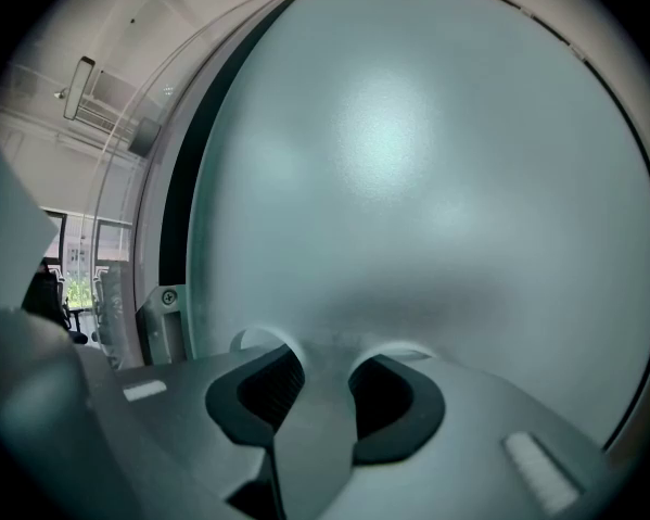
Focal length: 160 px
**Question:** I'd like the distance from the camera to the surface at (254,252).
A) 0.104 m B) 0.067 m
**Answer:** A) 0.104 m

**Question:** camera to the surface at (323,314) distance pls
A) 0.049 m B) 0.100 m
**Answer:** B) 0.100 m

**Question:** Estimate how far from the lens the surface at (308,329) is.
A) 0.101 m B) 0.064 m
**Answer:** A) 0.101 m

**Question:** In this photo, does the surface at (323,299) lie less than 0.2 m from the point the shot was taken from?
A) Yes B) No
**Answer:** A) Yes

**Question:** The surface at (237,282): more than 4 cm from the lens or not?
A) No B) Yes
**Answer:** B) Yes

